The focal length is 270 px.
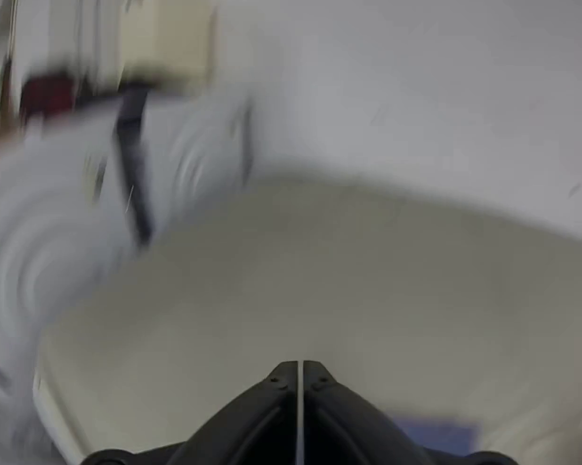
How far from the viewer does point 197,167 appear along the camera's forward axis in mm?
940

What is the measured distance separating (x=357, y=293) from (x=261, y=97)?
3.522ft

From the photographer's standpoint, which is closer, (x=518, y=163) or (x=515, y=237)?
(x=515, y=237)

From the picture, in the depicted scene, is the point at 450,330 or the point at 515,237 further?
the point at 515,237

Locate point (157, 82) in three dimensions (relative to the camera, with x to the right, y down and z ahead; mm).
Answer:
(-533, -599, 875)

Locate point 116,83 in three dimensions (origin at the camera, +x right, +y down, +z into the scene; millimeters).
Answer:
(-721, -622, 845)

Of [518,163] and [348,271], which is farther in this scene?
[518,163]

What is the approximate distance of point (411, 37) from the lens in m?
0.811

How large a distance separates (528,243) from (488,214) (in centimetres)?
22.8

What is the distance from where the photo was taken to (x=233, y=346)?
0.398 meters

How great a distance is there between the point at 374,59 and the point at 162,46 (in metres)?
0.863

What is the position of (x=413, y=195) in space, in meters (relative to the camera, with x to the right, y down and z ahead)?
(0.495, -0.157, 1.009)

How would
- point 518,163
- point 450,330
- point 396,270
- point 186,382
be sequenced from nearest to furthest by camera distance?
point 186,382, point 450,330, point 396,270, point 518,163

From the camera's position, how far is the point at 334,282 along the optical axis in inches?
20.93

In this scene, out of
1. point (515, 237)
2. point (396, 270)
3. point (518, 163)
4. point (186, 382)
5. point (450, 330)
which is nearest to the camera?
point (186, 382)

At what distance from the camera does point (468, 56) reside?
747mm

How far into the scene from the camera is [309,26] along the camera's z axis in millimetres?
943

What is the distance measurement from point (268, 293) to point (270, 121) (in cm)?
97.9

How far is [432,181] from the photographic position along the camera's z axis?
1041 mm

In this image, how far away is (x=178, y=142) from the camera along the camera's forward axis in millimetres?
816

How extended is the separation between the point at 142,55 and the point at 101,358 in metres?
1.085

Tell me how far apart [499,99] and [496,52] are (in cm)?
19.6

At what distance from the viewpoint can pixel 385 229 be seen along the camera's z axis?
0.733 meters
